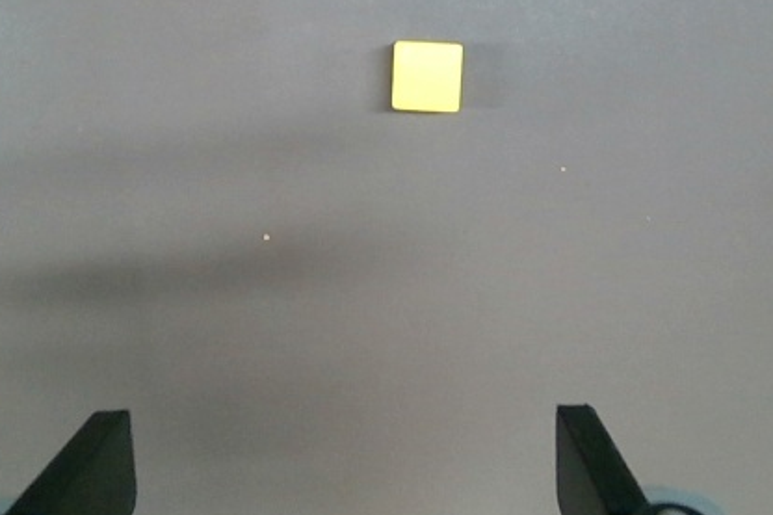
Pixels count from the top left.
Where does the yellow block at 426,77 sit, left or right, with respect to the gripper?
right

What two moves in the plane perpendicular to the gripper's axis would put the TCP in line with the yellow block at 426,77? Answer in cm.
3.9cm to the right; 7.7cm up

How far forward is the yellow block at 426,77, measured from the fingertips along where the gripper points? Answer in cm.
37.0cm

